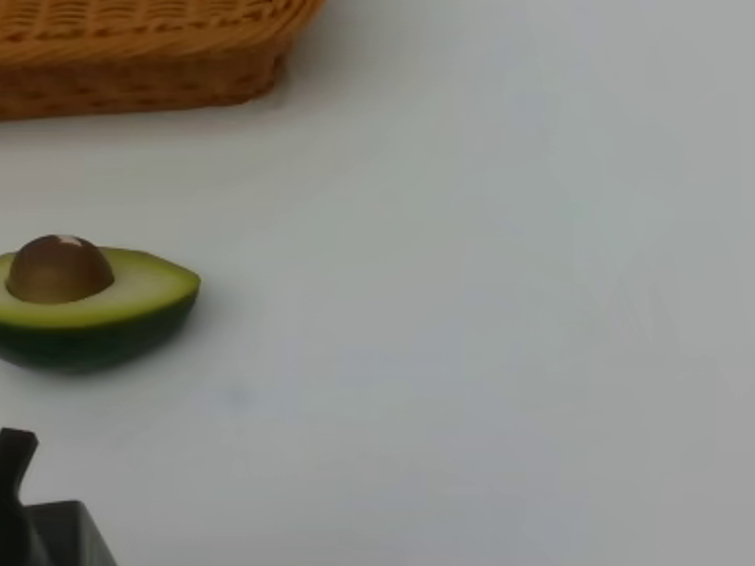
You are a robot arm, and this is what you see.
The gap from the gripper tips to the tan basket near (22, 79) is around 43.1 cm.
